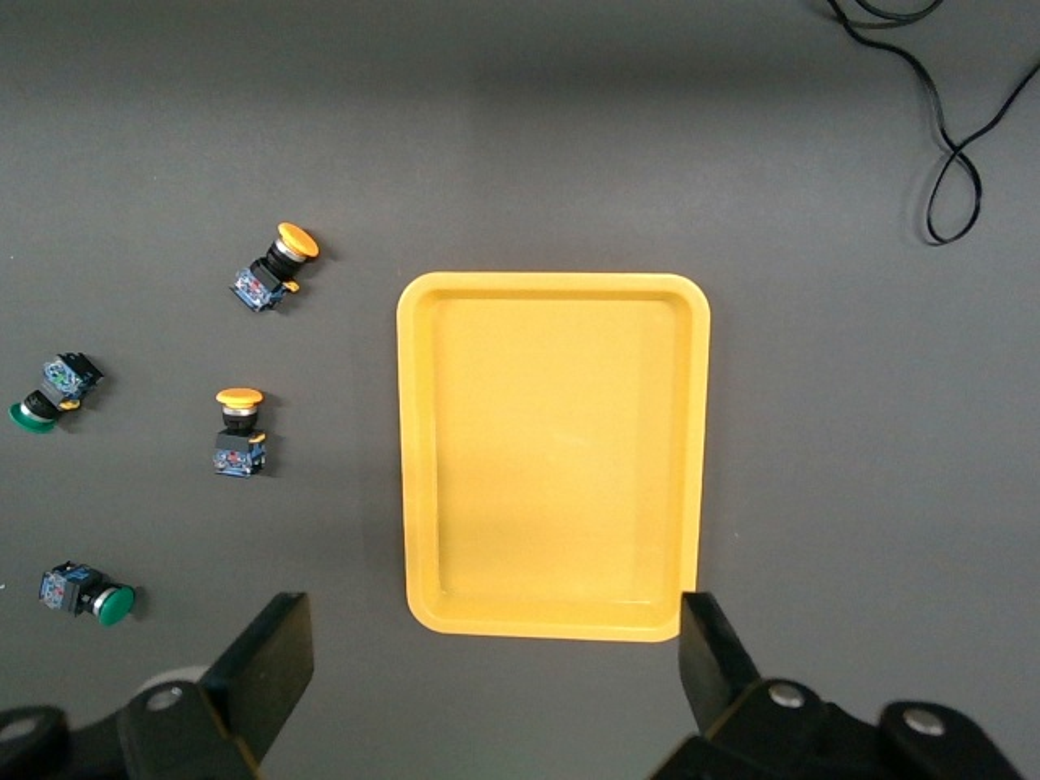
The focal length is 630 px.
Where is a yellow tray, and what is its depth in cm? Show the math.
Location: (554, 389)
Opposite edges: (554, 273), (554, 636)
Span in pixels = 636 − 273 = 363 px
True span ≈ 33.5 cm
Distance from the camera = focal length × true span / span in pixels = 630 × 33.5 / 363 = 58.1 cm
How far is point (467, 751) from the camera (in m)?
0.65
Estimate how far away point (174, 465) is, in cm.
62.5
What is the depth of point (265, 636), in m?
0.13
